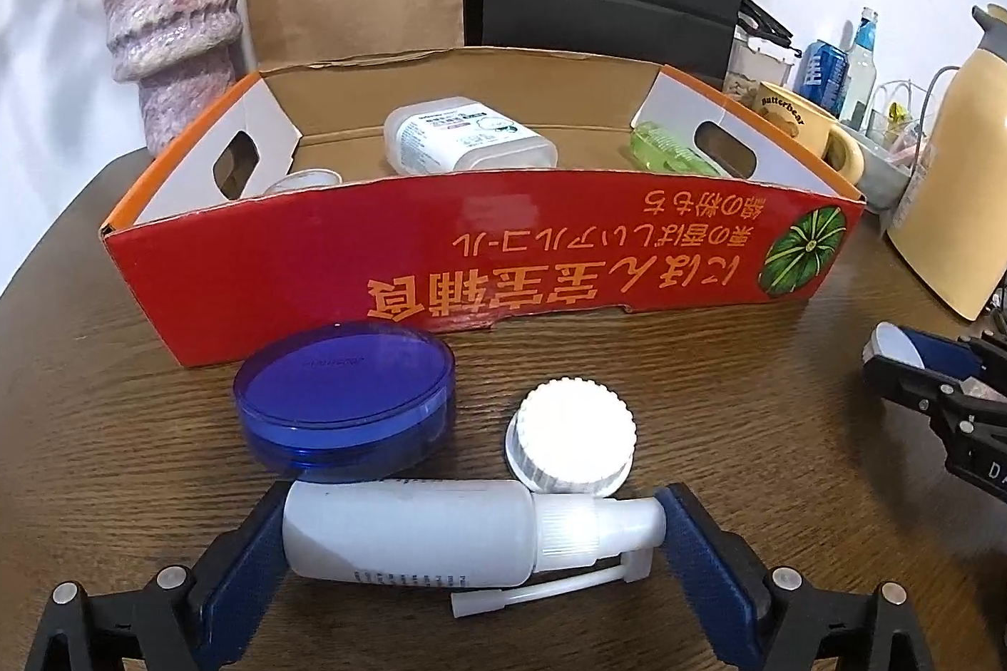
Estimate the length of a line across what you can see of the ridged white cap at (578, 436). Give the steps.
Actual size ~ 3.8 cm
Edge pixels: (508, 432), (635, 440)
Size in the image = sqrt((635 - 508)**2 + (440 - 432)**2) = 127 px
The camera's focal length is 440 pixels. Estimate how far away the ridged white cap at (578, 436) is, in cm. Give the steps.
Depth = focal length * actual size / size in the image = 440 * 3.8 / 127 = 13.2 cm
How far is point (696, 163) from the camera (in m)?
0.228
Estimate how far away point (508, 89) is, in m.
0.288
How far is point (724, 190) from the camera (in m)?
0.129
